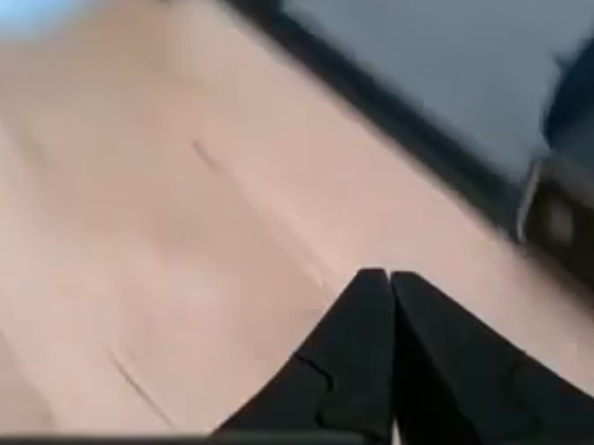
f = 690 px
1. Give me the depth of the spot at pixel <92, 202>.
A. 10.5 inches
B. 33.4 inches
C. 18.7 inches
A. 10.5 inches
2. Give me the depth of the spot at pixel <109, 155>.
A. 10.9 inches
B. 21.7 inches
A. 10.9 inches
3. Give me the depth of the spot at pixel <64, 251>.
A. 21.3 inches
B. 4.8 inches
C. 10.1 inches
C. 10.1 inches
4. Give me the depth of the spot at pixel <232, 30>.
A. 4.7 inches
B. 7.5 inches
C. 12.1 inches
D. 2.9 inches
C. 12.1 inches
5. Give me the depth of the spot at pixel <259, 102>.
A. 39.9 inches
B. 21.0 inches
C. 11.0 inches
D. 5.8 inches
C. 11.0 inches
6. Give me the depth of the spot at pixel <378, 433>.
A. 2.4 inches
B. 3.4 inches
A. 2.4 inches
